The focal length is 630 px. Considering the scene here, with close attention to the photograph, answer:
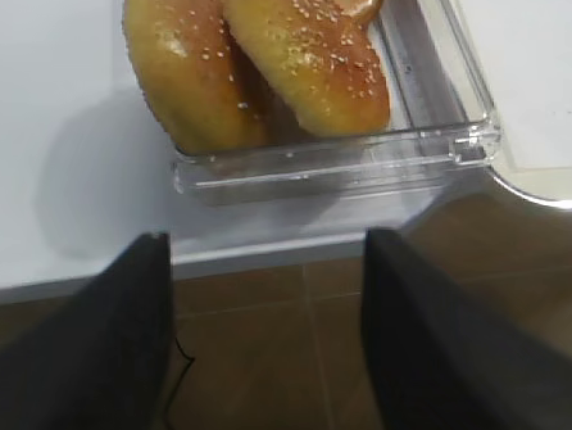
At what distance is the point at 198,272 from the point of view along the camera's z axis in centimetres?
28.1

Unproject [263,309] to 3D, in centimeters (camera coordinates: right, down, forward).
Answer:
(-3.9, 16.1, 109.7)

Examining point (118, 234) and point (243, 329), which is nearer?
point (118, 234)

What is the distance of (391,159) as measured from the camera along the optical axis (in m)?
0.256

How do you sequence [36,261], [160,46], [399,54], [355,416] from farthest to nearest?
[355,416] > [399,54] > [36,261] > [160,46]

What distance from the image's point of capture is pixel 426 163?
258 millimetres

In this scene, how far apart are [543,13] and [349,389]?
78.3 centimetres

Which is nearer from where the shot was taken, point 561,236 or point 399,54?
point 399,54

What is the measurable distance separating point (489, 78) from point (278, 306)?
0.818 meters

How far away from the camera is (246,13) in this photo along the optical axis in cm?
23.8

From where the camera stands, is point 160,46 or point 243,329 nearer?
point 160,46

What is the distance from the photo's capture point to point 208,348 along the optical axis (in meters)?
1.067

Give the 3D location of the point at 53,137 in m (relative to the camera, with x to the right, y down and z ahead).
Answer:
(-0.117, -0.039, 0.311)

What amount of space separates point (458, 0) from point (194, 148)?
0.195 metres

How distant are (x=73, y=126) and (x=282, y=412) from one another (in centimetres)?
78.3

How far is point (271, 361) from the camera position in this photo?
3.451 ft

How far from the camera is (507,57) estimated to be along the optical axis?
1.076 ft

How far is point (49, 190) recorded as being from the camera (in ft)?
0.966

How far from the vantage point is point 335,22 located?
25.6 centimetres

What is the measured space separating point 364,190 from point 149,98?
10.4cm

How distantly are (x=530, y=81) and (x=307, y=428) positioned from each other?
78.6 cm

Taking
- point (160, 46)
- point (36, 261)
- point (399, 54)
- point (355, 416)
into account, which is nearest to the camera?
point (160, 46)

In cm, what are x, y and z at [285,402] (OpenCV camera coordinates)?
(-0.2, 29.0, 101.8)
